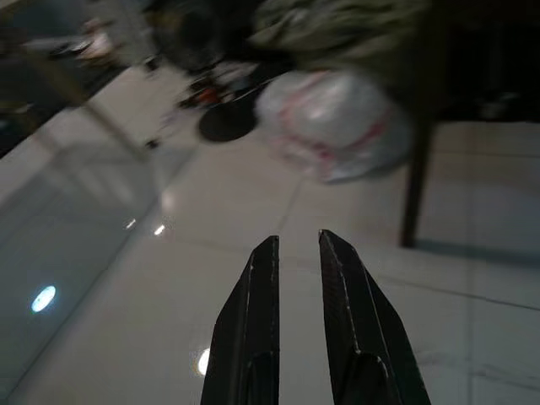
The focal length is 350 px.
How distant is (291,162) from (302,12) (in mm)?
520

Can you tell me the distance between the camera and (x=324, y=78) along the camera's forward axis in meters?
1.126

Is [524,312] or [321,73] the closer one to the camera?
[524,312]

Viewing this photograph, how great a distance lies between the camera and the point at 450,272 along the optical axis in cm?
92.0

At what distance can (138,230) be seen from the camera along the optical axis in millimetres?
1234

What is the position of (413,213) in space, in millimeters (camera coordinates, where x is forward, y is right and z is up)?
(884, 361, -29)

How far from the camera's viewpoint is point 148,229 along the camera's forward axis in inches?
48.25

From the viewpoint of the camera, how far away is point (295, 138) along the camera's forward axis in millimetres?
1179

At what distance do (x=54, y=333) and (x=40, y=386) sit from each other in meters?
0.142

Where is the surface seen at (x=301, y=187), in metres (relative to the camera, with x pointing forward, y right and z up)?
(1.211, 0.101, 0.050)

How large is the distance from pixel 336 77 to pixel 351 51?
12.1cm

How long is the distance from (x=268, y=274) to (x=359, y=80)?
110.3 centimetres

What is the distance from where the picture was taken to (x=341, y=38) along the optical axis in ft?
3.652

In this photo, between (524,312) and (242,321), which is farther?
(524,312)

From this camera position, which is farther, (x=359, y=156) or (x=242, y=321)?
(x=359, y=156)

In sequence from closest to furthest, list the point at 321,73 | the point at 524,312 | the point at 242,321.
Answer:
the point at 242,321
the point at 524,312
the point at 321,73

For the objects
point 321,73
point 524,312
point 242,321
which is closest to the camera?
point 242,321

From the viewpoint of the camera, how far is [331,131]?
3.488 feet

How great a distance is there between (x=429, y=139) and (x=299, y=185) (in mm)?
540

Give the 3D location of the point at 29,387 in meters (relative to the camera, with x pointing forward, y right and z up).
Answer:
(0.930, -0.657, -0.502)

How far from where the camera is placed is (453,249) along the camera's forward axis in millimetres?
956

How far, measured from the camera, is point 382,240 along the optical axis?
1009 millimetres

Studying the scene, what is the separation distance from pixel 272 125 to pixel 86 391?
97.1 cm
